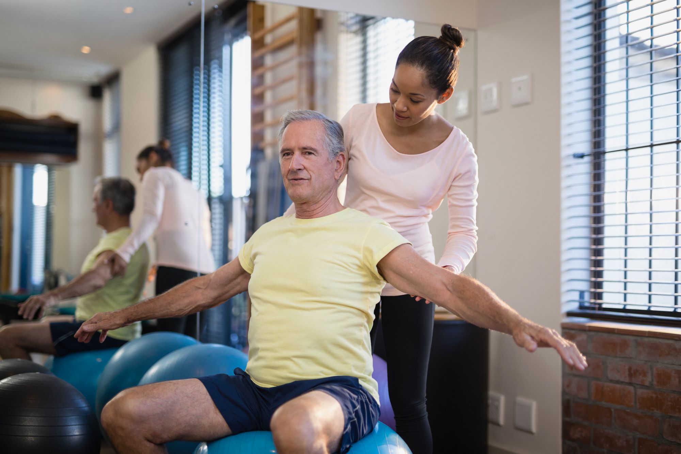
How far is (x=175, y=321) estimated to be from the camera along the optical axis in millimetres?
3236

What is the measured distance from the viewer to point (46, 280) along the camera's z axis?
134 inches

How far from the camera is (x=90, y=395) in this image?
282 centimetres

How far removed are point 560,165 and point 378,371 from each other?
110 centimetres

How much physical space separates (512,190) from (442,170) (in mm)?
1012

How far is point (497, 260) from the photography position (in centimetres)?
284

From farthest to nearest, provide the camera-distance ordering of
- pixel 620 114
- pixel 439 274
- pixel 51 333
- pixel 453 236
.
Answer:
pixel 51 333 → pixel 620 114 → pixel 453 236 → pixel 439 274

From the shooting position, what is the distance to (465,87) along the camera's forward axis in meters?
2.92

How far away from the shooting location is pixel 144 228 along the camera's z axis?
3.28m

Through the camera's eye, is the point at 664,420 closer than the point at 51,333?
Yes

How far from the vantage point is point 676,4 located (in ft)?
7.47

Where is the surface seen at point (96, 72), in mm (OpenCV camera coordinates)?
(-1305, -828, 3416)

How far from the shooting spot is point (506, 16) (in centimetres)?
281

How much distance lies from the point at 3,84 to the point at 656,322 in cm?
317

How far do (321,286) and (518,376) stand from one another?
149cm

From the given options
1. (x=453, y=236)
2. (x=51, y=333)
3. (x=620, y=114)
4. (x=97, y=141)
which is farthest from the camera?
(x=97, y=141)

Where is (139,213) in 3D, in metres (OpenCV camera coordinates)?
(-1.05, -0.07, 3.32)

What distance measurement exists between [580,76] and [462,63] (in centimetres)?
56

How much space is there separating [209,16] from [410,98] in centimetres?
163

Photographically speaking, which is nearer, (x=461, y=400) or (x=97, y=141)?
(x=461, y=400)

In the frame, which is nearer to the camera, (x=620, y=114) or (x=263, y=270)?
(x=263, y=270)

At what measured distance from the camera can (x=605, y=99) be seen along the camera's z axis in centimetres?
257

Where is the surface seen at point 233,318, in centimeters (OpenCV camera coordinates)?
(-61, 52, 363)
